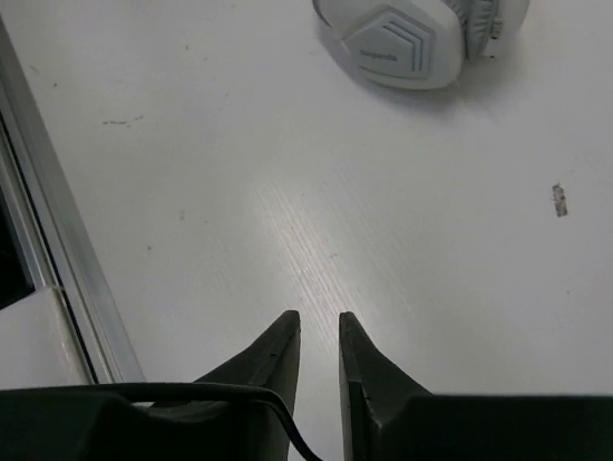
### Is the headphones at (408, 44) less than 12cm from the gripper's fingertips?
No.

